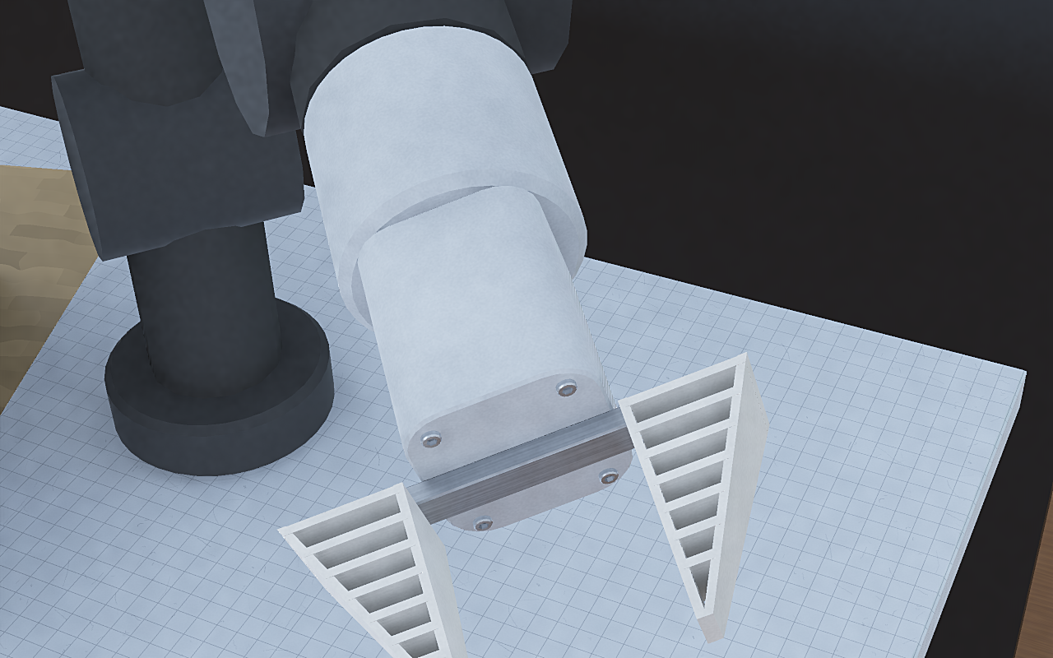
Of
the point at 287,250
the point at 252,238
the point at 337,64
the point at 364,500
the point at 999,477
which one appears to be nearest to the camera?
the point at 364,500

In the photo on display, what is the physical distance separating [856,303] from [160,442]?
0.574 meters

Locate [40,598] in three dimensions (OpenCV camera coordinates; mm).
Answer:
(-230, 128, 817)

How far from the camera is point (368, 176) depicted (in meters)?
0.444

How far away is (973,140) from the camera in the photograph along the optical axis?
1.127 m

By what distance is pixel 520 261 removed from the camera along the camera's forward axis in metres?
0.419

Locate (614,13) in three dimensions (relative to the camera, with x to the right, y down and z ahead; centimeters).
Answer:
(6.1, -21.8, 119.1)

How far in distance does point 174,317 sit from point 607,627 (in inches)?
10.16

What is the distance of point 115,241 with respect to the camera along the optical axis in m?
0.787

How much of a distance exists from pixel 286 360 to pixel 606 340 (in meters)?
0.180

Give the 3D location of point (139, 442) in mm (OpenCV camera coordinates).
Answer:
(-197, 58, 875)

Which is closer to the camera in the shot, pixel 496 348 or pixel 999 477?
pixel 496 348

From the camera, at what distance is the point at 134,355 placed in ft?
2.955

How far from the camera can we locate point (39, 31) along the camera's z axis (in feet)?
4.776

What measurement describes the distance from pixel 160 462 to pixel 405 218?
1.555 ft

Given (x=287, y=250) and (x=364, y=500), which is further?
(x=287, y=250)

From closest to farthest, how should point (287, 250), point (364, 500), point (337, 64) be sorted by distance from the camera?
point (364, 500)
point (337, 64)
point (287, 250)

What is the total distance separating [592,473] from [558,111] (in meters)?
0.854

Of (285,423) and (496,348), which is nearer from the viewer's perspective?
(496,348)

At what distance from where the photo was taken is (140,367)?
893mm

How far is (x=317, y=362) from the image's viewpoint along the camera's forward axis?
89.2cm

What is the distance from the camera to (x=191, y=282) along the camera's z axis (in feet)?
2.713
